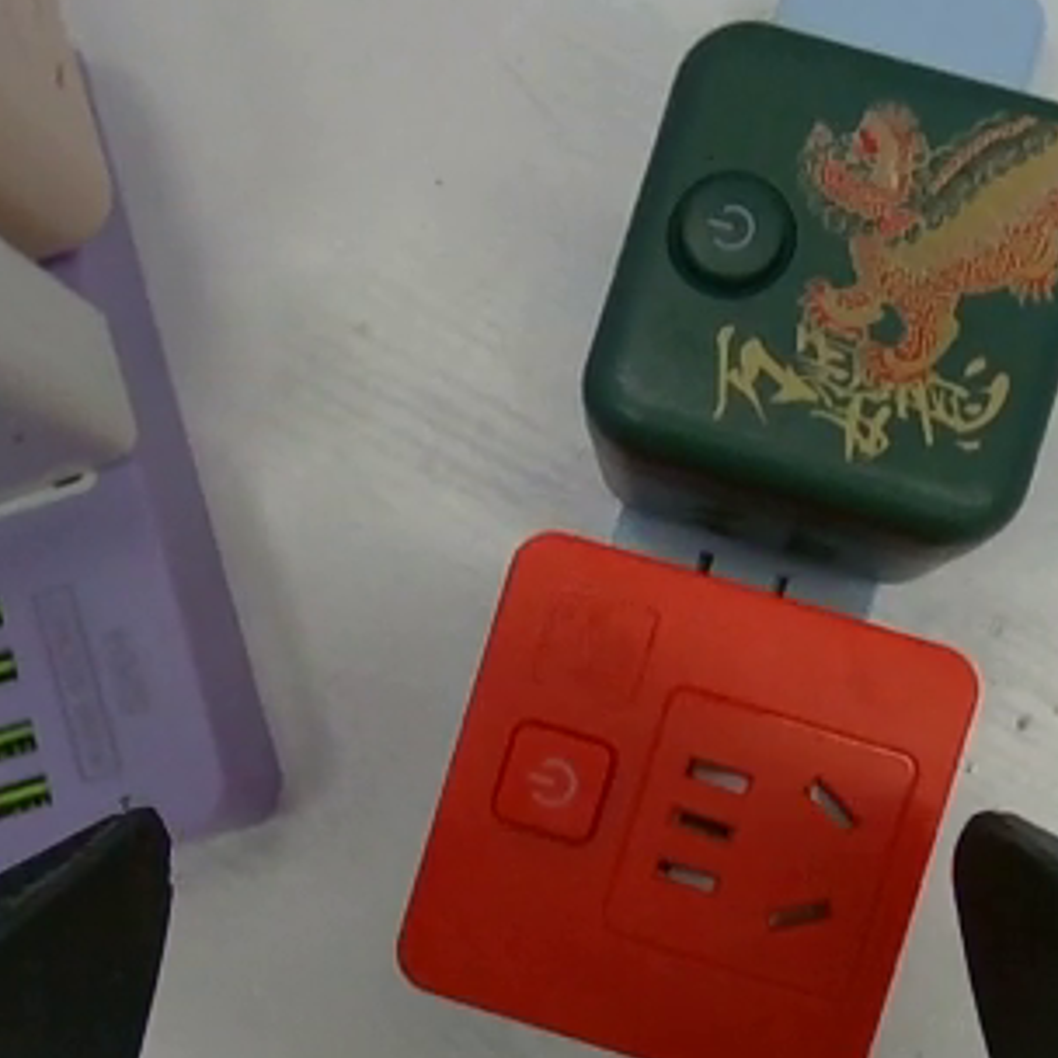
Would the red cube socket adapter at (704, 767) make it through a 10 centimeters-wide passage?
yes
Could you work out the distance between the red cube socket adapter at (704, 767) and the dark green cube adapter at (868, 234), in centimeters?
About 6.8 centimeters apart.
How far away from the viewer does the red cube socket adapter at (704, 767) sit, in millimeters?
It's 166 millimeters away.
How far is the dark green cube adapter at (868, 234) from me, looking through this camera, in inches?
Close to 6.5 inches.
